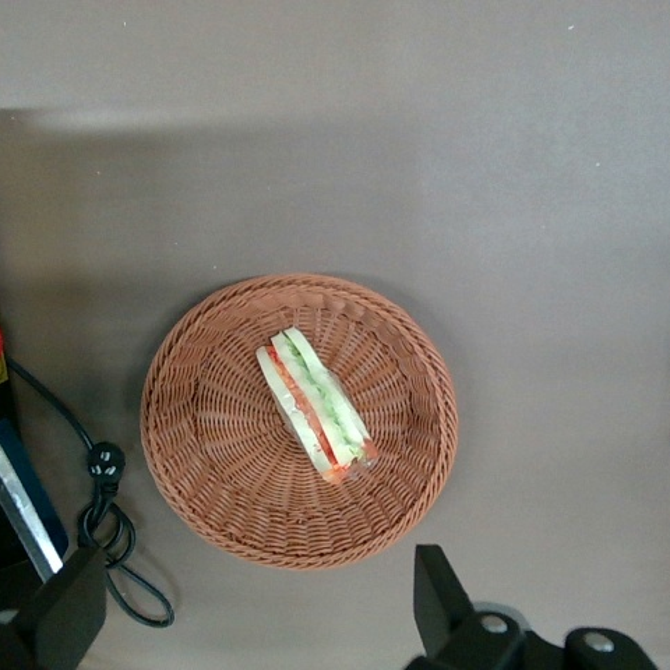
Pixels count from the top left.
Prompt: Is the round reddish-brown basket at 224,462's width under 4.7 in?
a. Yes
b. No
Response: b. No

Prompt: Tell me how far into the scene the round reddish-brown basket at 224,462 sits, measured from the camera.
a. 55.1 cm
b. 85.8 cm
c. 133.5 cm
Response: a. 55.1 cm

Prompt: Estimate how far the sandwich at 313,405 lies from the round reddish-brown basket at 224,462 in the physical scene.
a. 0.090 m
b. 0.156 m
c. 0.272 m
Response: b. 0.156 m

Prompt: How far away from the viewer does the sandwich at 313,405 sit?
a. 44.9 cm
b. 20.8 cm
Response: a. 44.9 cm

